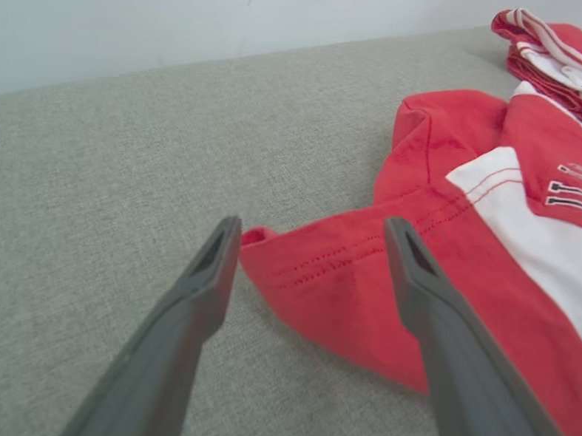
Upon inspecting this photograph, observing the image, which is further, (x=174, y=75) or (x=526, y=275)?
(x=174, y=75)

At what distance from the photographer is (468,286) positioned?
0.421 feet

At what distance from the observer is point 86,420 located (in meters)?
0.058

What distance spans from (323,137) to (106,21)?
29.2cm

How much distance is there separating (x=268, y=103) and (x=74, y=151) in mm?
125

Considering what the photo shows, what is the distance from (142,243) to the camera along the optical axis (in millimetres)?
162

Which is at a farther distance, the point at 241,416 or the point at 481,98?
the point at 481,98

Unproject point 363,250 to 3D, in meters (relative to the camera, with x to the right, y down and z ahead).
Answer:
(0.026, 0.012, 0.132)

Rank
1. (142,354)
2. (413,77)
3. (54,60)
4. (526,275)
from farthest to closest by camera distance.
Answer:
(54,60) → (413,77) → (526,275) → (142,354)

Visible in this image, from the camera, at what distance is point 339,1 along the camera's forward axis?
479 millimetres

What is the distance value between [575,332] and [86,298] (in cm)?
17.3

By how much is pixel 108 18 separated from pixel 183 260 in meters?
0.335

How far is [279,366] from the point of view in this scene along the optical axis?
0.135 meters

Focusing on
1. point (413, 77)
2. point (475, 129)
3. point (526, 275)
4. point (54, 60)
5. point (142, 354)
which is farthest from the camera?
point (54, 60)

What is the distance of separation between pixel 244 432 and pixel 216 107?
0.193 metres

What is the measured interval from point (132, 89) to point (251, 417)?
23.1 centimetres

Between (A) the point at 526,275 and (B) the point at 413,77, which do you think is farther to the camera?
(B) the point at 413,77

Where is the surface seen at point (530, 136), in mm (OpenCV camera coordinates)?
(118, -40, 170)

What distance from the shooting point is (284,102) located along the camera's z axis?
0.257 meters

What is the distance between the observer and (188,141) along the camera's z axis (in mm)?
214

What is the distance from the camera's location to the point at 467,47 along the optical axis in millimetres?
391

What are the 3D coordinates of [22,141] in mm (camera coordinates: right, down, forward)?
(-151, -43, 203)

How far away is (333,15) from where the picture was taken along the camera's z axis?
48.9 centimetres
